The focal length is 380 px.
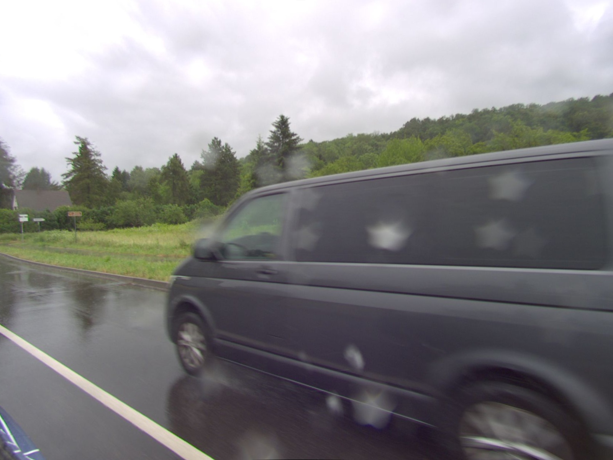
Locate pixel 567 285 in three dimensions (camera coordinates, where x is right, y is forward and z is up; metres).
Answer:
(1.24, 1.83, -0.26)

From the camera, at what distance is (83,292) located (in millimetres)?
32159

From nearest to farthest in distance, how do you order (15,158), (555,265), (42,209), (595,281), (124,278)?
1. (595,281)
2. (555,265)
3. (124,278)
4. (42,209)
5. (15,158)

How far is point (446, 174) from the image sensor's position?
162 ft

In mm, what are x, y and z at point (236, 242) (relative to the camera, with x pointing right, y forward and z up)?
(-3294, 17928, -562)

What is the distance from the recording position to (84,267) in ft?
46.8

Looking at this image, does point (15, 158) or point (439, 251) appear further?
point (15, 158)

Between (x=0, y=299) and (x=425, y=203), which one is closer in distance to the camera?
(x=0, y=299)

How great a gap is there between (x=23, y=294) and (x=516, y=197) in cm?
5741

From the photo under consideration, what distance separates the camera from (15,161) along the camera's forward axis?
7705 centimetres

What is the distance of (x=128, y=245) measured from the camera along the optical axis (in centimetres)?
2384

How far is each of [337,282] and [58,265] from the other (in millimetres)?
13742

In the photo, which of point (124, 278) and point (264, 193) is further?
point (264, 193)

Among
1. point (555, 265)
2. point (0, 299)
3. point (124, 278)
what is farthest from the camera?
point (124, 278)

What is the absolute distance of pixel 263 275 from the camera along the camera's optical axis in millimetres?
9385

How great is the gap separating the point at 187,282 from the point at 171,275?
4.10 feet

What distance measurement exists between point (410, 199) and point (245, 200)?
3163cm

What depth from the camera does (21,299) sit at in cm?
811

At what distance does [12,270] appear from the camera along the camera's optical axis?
14.5 meters

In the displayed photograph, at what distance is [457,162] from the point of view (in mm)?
51298

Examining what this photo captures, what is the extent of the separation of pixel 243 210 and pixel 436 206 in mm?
32224

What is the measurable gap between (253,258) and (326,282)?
7.11 metres

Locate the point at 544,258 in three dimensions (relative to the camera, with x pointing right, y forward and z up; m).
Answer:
(1.15, 1.86, -0.13)
